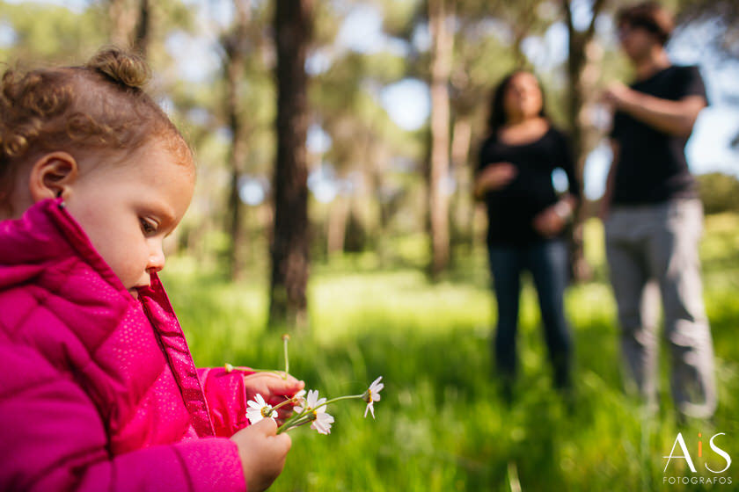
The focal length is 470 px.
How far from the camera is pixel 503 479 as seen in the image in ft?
6.33

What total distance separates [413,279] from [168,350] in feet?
38.0

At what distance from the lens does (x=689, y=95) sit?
2.49 metres

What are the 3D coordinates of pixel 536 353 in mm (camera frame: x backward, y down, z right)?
(-3857, 890, 1377)

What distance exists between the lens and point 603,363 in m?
3.52

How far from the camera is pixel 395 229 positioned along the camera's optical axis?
3397 cm

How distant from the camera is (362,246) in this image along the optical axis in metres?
29.4

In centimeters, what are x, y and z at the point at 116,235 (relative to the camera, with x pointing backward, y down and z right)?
(-73, -2, -39)

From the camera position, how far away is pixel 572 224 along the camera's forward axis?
8.26 m

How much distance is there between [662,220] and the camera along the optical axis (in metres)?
2.54

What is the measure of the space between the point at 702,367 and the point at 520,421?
986 mm

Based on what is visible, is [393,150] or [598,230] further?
[393,150]

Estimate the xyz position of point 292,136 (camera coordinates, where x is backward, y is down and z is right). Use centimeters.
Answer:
(-431, -101, -71)

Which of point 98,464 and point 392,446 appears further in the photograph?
point 392,446

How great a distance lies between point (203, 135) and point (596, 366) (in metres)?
18.6

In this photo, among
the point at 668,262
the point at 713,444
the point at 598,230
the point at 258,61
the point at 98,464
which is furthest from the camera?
the point at 598,230

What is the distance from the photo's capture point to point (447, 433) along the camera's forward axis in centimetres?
226

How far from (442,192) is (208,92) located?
11.2m

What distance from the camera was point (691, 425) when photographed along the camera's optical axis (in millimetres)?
2127

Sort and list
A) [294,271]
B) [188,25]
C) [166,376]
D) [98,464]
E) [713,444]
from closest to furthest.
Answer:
[98,464] → [166,376] → [713,444] → [294,271] → [188,25]

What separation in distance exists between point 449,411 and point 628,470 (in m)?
0.85

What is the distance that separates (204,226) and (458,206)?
577 inches
